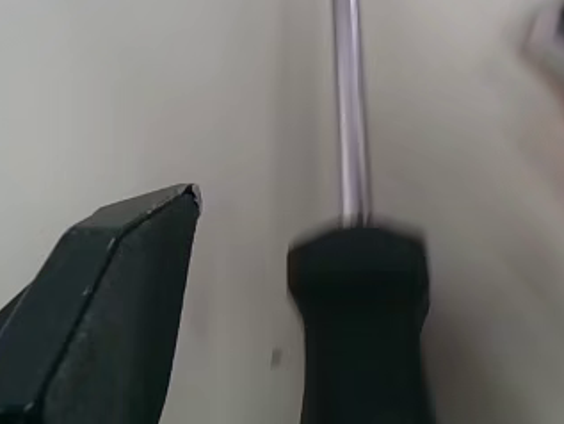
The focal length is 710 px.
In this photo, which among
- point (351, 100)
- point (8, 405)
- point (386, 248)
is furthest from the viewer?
point (351, 100)

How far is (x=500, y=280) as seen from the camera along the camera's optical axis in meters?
0.111

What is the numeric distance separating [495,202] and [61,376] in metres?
0.078

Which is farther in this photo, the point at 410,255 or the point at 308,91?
the point at 308,91

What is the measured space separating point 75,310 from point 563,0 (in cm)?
11.1

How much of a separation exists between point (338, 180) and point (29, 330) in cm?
6.8

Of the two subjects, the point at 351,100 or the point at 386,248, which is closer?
the point at 386,248

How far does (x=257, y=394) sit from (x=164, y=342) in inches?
0.98

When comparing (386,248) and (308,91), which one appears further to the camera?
(308,91)

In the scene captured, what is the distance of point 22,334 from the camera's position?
2.68 inches

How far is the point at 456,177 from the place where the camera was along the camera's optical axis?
12.1 cm

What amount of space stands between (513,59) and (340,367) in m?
0.071

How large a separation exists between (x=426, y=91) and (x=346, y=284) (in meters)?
0.046

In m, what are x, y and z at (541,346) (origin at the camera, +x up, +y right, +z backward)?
(-0.021, 0.040, -0.106)

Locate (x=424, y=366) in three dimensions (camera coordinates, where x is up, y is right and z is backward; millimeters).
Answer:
(-22, 21, -101)

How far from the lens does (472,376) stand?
0.106 m

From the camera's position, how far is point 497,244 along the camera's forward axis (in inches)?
4.49

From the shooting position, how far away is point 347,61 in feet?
0.450

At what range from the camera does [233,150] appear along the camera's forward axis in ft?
0.438

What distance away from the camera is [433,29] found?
137 mm

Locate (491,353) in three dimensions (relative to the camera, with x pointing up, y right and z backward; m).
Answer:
(-0.022, 0.033, -0.107)

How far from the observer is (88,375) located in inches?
2.72

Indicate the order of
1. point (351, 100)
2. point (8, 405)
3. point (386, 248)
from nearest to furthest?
point (8, 405) → point (386, 248) → point (351, 100)
